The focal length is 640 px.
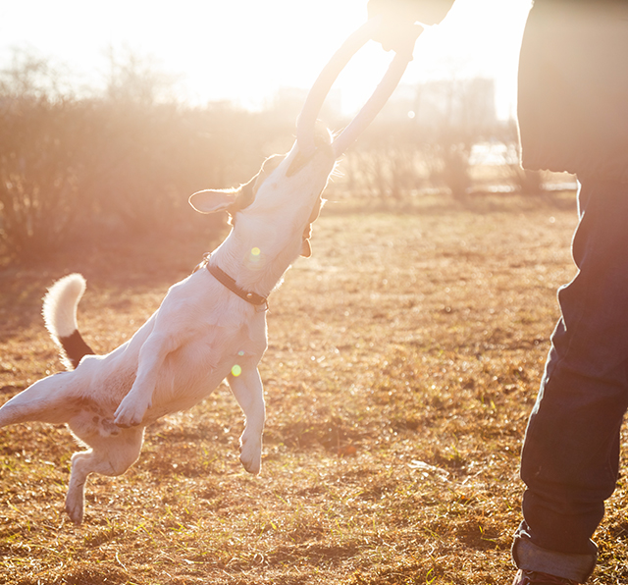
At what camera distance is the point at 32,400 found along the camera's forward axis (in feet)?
9.37

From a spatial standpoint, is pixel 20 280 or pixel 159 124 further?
pixel 159 124

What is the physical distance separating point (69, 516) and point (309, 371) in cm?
242

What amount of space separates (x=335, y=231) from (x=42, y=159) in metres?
5.87

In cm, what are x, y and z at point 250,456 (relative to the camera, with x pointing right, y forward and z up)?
(-27, 270, -69)

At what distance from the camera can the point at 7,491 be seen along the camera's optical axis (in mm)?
3180

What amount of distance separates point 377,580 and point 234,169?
1131 centimetres

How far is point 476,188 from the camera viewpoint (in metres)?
19.5

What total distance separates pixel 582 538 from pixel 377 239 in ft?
33.0

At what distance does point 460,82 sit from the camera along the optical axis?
30.9 m

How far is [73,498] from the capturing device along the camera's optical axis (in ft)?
9.31

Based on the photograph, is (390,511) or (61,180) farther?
(61,180)

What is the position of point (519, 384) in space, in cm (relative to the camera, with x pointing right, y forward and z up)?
(141, 440, -63)

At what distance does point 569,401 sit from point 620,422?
21 cm

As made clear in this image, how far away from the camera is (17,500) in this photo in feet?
10.2

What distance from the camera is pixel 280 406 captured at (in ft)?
13.9

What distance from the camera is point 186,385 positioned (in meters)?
2.65

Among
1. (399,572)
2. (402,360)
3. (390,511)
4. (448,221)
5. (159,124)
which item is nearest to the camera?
(399,572)

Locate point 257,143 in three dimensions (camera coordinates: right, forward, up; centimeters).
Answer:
(-119, 1357, 314)

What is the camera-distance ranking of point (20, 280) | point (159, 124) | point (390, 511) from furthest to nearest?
1. point (159, 124)
2. point (20, 280)
3. point (390, 511)

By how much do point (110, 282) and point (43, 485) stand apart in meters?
5.48

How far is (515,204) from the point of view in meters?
16.4

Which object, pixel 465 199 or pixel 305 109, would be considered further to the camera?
pixel 465 199
